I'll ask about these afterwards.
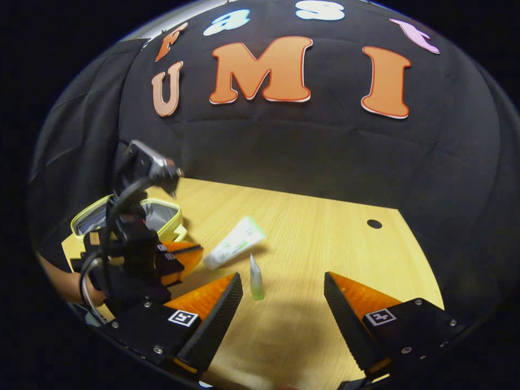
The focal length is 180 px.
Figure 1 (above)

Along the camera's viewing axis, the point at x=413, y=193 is 45.2 centimeters out.
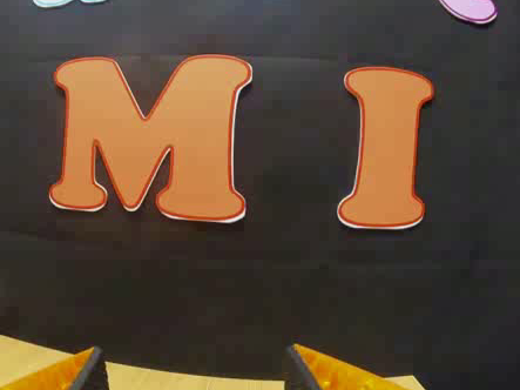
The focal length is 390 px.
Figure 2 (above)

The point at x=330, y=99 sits 61.2 centimeters from the camera.
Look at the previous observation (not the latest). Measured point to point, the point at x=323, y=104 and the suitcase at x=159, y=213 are 65.6 centimeters apart.
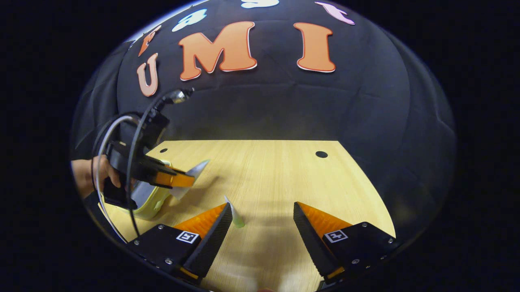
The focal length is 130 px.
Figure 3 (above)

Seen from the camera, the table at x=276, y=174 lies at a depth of 43.0 centimeters.
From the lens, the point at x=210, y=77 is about 45.1 centimeters away.
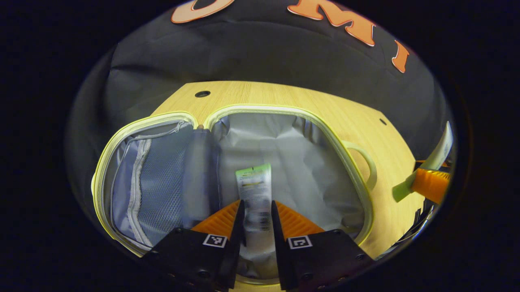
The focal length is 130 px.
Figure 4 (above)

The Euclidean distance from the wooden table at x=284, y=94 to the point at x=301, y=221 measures 44.4 centimeters.
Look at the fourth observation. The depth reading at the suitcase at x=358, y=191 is 14.4 centimeters.
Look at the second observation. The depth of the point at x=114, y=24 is 60.8 centimeters.
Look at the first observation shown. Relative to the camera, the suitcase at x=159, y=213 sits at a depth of 51.9 centimeters.
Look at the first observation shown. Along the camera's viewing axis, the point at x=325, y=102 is 43.3 centimeters out.
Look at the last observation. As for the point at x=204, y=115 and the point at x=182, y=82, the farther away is the point at x=182, y=82.
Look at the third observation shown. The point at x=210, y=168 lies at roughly 48.1 centimeters from the camera.
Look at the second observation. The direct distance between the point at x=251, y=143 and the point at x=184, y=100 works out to 14.1 centimeters.
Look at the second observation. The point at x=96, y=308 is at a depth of 67.7 centimeters.
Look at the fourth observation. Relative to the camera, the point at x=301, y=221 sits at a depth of 8.7 centimeters.
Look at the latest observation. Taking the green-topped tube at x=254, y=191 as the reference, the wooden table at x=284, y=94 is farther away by 28.2 centimeters.
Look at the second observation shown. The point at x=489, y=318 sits 64.8 centimeters from the camera.
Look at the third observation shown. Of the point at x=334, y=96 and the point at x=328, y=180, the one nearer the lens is the point at x=328, y=180.
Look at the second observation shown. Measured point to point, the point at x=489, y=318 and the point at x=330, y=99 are 60.2 centimeters apart.
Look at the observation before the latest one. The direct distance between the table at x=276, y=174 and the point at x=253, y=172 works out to 7.9 centimeters.
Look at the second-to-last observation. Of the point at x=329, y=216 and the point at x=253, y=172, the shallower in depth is the point at x=329, y=216.
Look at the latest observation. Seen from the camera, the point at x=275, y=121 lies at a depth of 24.7 centimeters.
